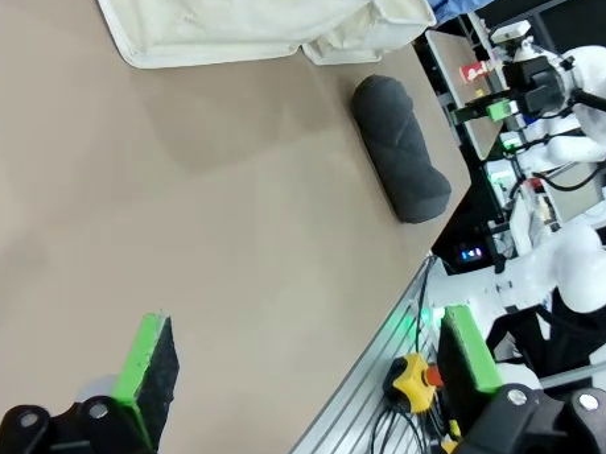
| width of the dark grey rolled towel in scene | 3 in. |
| depth of the dark grey rolled towel | 25 in. |
| max dimension of the dark grey rolled towel | 8 in. |
